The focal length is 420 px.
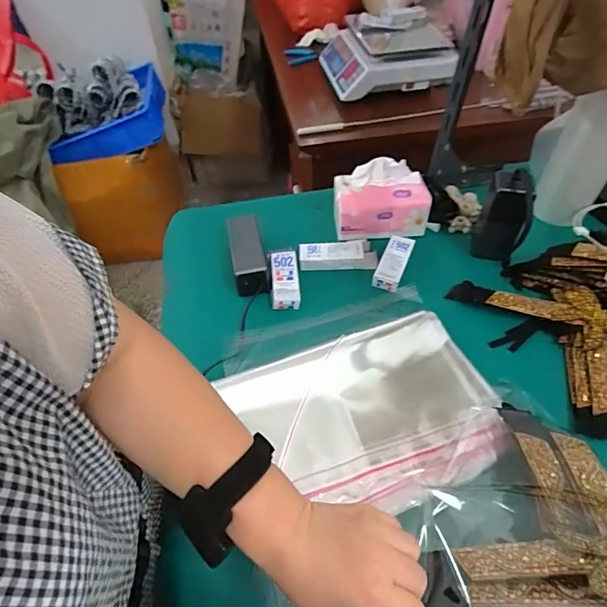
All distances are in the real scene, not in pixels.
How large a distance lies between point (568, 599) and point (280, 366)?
35.5 centimetres

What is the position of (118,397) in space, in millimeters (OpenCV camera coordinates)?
(-132, 67, 302)

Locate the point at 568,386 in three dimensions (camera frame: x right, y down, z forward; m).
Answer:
(0.326, 0.102, 0.520)

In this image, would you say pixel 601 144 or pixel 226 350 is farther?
pixel 601 144

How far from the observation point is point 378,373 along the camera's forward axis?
1.771 feet

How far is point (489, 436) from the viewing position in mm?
479

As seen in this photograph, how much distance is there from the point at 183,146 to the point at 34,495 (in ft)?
6.214

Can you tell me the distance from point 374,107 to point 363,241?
1.688ft

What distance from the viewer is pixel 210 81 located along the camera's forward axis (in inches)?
69.84

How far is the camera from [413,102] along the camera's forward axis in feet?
3.415

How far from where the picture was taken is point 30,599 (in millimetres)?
175

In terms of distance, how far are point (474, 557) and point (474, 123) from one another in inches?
39.59

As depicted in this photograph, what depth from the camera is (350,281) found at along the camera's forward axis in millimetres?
661

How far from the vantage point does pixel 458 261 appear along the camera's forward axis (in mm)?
694

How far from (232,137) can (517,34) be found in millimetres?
1554

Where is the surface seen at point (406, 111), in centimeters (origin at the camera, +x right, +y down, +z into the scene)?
(25.1, -46.8, 103.0)

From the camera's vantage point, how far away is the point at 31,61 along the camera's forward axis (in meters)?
1.867

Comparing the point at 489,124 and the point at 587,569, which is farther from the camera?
the point at 489,124

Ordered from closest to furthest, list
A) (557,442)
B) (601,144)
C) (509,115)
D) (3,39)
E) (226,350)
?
1. (557,442)
2. (226,350)
3. (601,144)
4. (509,115)
5. (3,39)

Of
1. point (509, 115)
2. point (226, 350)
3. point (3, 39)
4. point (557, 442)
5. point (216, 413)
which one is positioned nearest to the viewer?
point (216, 413)

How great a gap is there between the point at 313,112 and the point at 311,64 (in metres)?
0.321

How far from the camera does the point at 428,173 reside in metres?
0.806
